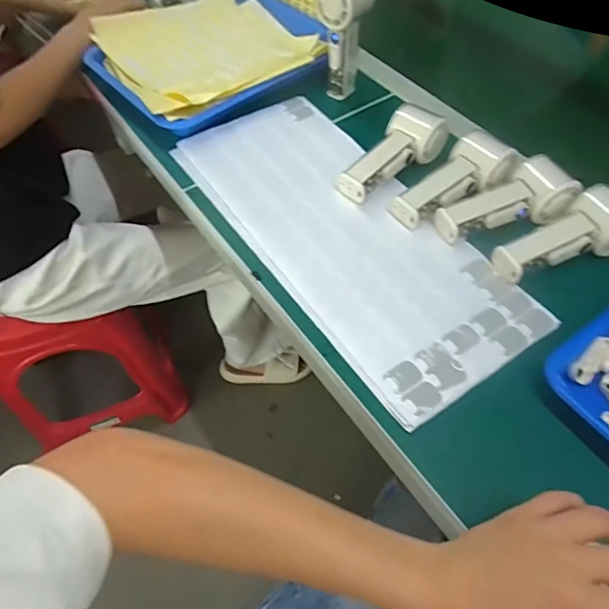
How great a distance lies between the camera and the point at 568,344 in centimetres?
43.0

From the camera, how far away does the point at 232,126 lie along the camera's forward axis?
640mm

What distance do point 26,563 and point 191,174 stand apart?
1.584 feet

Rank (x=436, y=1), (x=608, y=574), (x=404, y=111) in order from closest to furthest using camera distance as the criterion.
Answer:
(x=608, y=574), (x=404, y=111), (x=436, y=1)

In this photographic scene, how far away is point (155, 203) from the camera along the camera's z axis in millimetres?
1047

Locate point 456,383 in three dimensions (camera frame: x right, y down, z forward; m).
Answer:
(0.141, 0.073, 0.429)

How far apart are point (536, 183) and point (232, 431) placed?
3.052 feet

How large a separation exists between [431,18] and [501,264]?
4.212ft

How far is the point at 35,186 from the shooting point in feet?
2.452

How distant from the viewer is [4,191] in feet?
2.391

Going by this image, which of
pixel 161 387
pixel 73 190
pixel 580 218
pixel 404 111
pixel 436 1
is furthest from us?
pixel 436 1

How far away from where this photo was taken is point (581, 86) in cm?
107.1

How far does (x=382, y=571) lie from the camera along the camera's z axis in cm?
28.8

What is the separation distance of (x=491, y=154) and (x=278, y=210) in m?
0.251

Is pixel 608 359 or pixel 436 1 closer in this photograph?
pixel 608 359

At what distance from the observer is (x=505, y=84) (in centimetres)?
112.9

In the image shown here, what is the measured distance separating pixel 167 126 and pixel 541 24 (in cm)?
90.5

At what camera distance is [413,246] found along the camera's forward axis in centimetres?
52.0

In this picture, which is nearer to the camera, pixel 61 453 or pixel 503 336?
pixel 61 453

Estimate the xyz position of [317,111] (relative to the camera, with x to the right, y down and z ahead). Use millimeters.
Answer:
(18, -271, 663)

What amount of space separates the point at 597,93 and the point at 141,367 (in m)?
1.193

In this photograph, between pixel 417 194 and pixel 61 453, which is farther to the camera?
pixel 417 194

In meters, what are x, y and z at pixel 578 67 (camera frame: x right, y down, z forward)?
(0.611, -0.527, 1.054)
